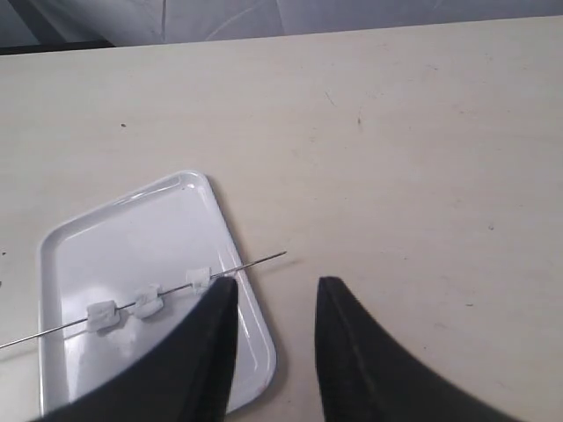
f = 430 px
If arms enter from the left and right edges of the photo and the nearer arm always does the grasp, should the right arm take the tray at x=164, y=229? No
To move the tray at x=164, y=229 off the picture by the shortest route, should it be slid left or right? Left
